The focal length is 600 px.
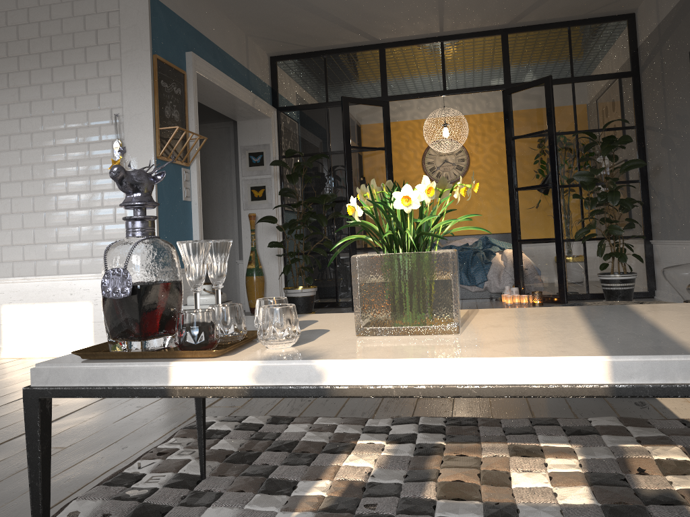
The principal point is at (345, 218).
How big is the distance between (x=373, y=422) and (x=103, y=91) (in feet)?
10.8

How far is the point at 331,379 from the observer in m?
1.02

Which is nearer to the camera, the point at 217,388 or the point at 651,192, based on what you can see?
the point at 217,388

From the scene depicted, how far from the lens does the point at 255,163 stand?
6918 mm

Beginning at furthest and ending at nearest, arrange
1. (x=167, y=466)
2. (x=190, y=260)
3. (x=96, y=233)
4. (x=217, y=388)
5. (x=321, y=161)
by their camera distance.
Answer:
1. (x=321, y=161)
2. (x=96, y=233)
3. (x=167, y=466)
4. (x=190, y=260)
5. (x=217, y=388)

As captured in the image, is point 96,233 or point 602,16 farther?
point 602,16

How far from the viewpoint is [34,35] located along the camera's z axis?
177 inches

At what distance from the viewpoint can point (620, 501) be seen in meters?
1.51

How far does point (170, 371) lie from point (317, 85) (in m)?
6.16

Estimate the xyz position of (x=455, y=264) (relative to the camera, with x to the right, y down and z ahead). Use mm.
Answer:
(225, 95, 1217)

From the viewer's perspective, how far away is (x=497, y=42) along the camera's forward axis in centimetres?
657

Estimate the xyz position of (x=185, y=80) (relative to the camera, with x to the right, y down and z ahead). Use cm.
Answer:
(-129, -111, 481)

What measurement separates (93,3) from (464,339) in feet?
14.0

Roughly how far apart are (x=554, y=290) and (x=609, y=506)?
473 centimetres

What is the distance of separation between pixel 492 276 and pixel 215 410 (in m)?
4.74

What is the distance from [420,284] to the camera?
123 cm

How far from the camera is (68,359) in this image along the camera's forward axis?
46.1 inches

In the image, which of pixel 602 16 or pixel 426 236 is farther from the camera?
pixel 602 16

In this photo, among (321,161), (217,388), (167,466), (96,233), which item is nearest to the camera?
(217,388)

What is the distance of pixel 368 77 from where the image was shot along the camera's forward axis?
6.85 meters

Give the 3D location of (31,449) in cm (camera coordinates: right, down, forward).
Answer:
(-59, 44, 113)

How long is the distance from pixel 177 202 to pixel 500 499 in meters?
3.57

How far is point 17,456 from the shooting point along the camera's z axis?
7.15ft
